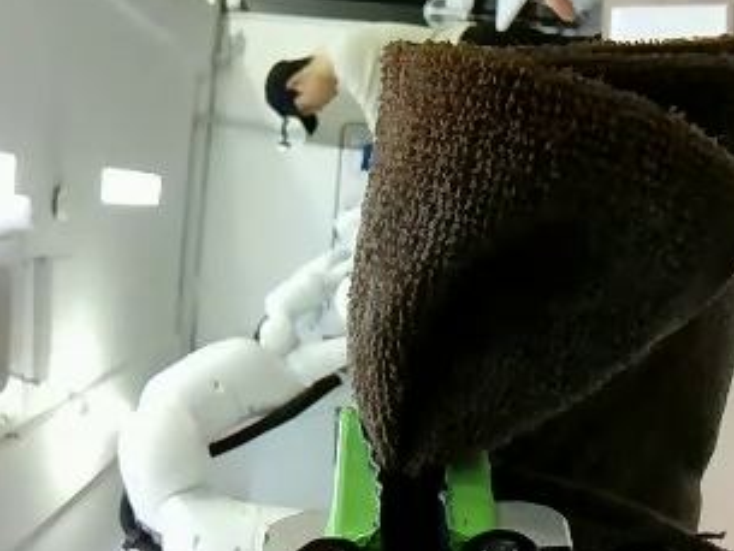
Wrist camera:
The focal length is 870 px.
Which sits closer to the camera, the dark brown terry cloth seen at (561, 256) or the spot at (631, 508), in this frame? The dark brown terry cloth seen at (561, 256).
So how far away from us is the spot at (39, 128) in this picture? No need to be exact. 3.4m.
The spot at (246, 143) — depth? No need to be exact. 5.6m.
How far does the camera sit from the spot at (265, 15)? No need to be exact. 5.5m.
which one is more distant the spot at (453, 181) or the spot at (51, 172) The spot at (51, 172).
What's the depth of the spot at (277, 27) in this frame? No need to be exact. 5.5m.
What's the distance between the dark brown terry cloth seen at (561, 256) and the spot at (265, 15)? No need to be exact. 5.7m.
